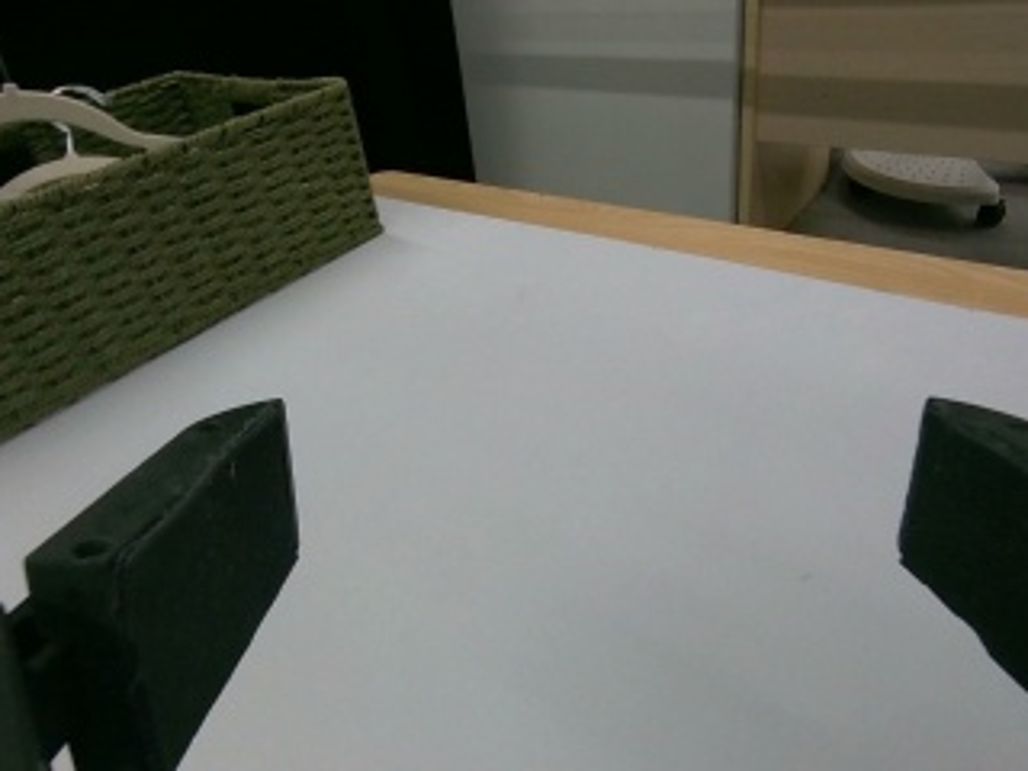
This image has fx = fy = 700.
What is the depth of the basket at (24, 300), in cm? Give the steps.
Physical size ≈ 11.5 cm
Opposite edges: (43, 191), (139, 365)
Size in the image = √((139 − 43)² + (365 − 191)²) = 199 px
Depth = focal length × physical size / size in the image = 700 × 11.5 / 199 = 40.5 cm
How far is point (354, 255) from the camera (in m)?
0.555
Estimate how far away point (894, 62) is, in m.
1.259
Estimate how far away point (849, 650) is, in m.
0.237
